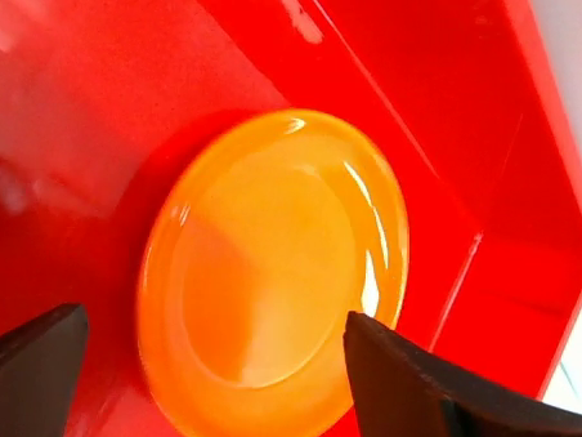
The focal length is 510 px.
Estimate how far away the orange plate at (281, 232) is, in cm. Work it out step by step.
Real size ≈ 14.9 cm
Opposite edges: (186, 434), (353, 128)
Apparent size = √((353 − 186)² + (434 − 128)²) = 349 px
Distance = focal length × real size ÷ apparent size = 510 × 14.9 ÷ 349 = 21.8 cm
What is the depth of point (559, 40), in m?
0.208
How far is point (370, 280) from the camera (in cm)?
26.7
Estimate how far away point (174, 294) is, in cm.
19.5
